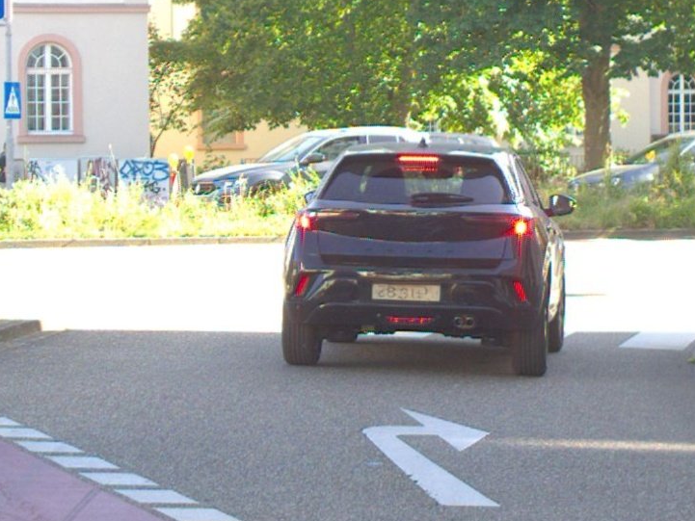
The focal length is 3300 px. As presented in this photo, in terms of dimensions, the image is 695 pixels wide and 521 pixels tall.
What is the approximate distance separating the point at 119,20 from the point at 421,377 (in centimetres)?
5439

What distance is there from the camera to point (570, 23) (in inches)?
2634

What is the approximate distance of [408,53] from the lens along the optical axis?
76.0 m

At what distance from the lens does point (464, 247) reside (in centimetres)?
2113

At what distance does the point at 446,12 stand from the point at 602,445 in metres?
52.1

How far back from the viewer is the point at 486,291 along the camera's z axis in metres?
21.3

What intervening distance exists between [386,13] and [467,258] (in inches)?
2127

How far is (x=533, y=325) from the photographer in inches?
836

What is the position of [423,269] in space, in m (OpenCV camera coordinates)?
(0.48, 0.05, 21.14)

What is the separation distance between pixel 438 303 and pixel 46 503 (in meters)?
7.45

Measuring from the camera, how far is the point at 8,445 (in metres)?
16.1

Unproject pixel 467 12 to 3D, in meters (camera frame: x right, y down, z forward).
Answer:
(2.50, -5.14, 68.80)

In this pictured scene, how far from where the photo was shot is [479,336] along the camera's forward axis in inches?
862

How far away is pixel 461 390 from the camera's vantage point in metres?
20.8

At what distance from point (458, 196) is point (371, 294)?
84 cm

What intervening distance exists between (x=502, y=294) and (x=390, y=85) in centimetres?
5422

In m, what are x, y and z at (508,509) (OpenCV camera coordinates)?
(0.69, 1.06, 14.22)

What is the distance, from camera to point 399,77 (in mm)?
75244
